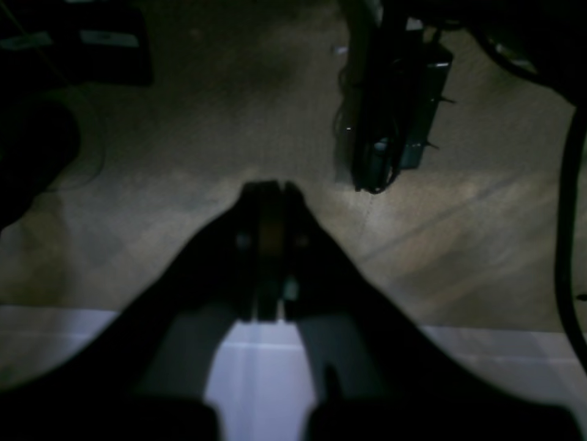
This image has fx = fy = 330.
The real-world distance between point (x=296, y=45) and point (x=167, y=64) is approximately 8.8 inches.
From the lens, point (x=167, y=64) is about 22.0 inches away.
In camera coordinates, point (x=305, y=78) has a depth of 22.7 inches.
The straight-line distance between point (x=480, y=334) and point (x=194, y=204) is 36.8 inches.
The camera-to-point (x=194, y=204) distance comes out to 29.7 inches.
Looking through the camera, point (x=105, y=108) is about 23.9 inches away.
